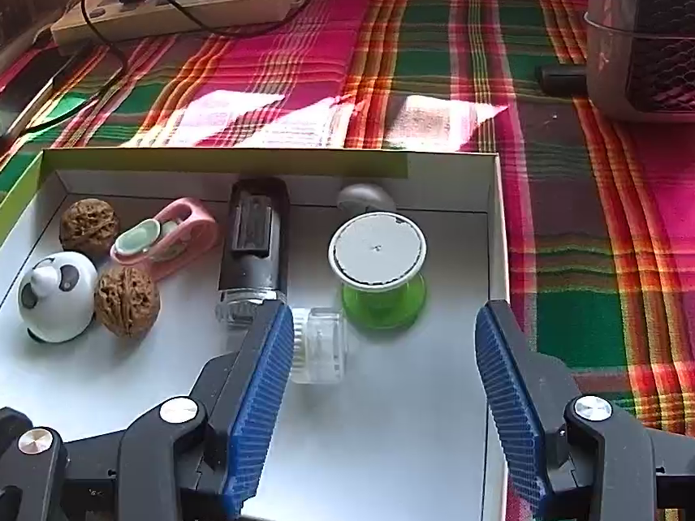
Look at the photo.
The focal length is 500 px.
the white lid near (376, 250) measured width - 3.4 cm
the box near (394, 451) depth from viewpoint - 15.0 cm
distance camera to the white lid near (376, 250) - 17.2 cm
